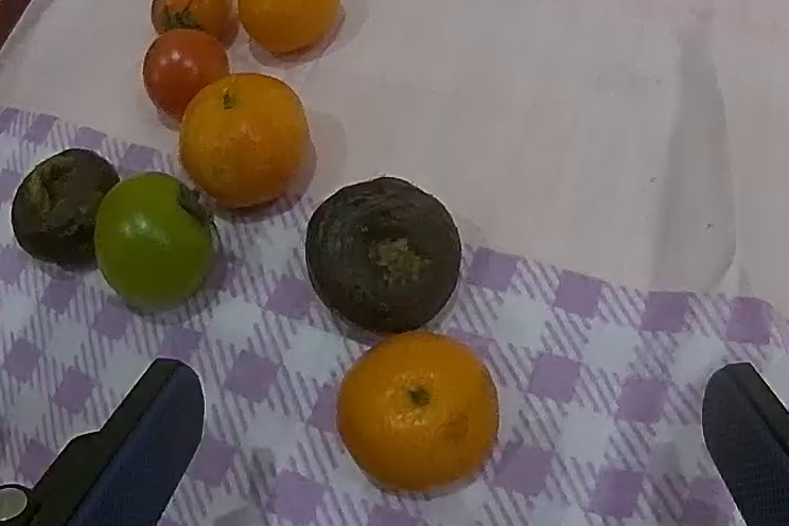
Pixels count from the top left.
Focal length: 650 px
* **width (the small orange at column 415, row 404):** 0.037 meters.
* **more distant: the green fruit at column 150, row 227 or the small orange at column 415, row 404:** The green fruit.
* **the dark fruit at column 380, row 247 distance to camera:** 0.164 meters.
